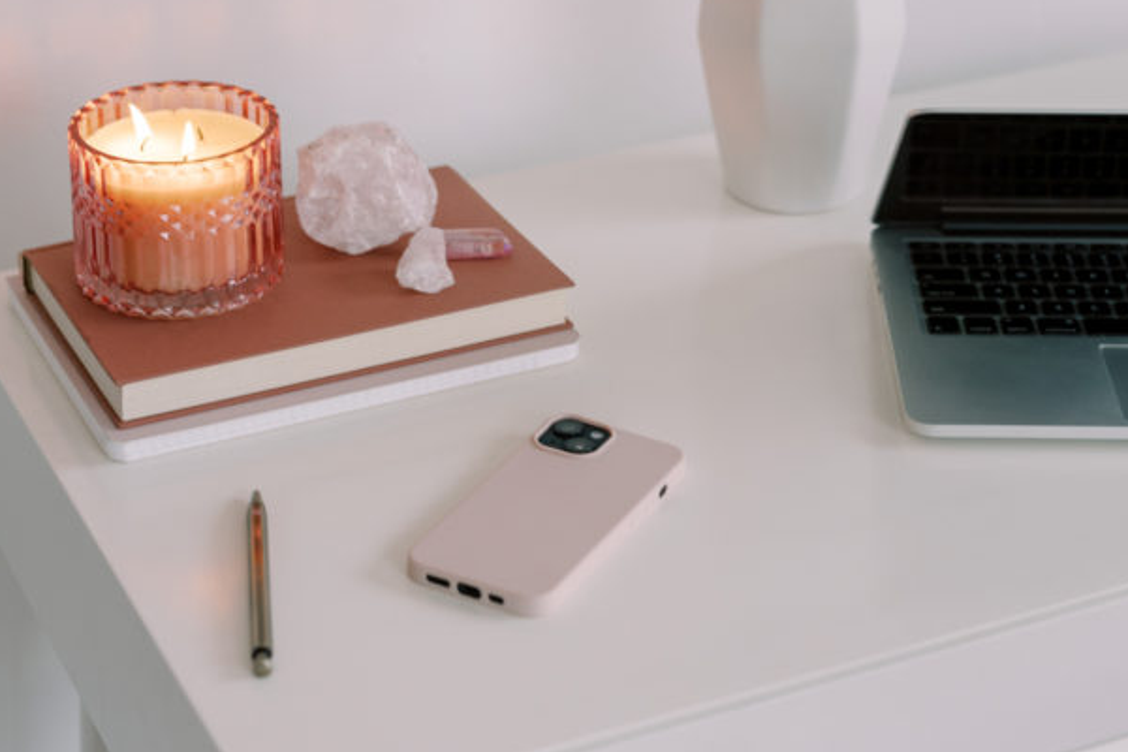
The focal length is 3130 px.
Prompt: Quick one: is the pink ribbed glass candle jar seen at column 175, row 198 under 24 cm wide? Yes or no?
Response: yes

